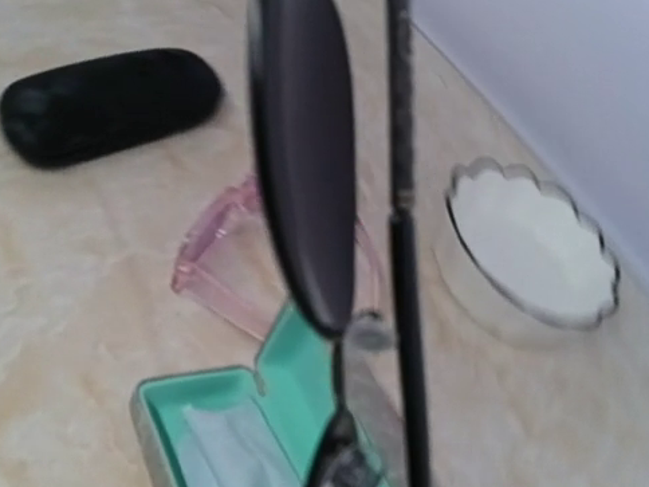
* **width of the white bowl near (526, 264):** 0.134 metres
